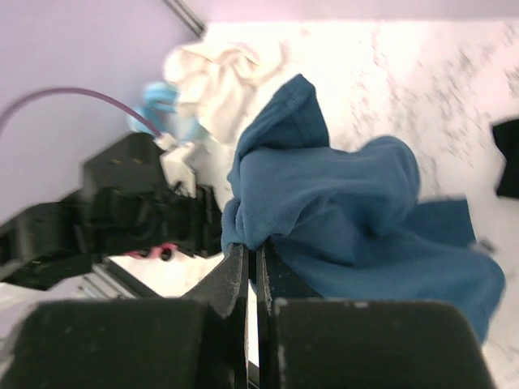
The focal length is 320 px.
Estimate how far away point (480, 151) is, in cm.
48.3
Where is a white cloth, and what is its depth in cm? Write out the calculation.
Position in the image: (216, 76)
Opposite edges: (178, 46), (253, 95)
Span in pixels = √((253 − 178)² + (95 − 46)²) = 90 px
Actual span ≈ 18.9 cm
Depth = focal length × actual span ÷ span in pixels = 320 × 18.9 ÷ 90 = 67.2 cm
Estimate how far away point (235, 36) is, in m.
0.821
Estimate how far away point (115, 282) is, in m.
0.800
